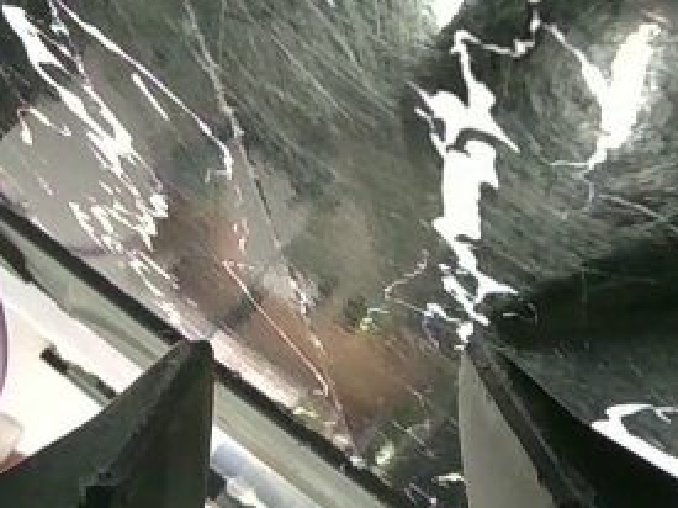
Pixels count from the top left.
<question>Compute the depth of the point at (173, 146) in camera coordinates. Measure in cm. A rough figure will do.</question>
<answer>Roughly 18 centimetres from the viewpoint.</answer>
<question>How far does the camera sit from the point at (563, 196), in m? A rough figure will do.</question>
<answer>0.10 metres, roughly.</answer>
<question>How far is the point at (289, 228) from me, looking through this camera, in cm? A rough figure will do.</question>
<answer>The point at (289, 228) sits about 17 centimetres away.</answer>
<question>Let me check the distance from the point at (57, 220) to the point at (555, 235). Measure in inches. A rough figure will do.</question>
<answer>It's about 10 inches.</answer>
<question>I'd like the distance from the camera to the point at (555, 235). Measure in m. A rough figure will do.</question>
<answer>About 0.11 metres.</answer>
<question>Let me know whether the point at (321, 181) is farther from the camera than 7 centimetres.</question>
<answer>yes</answer>
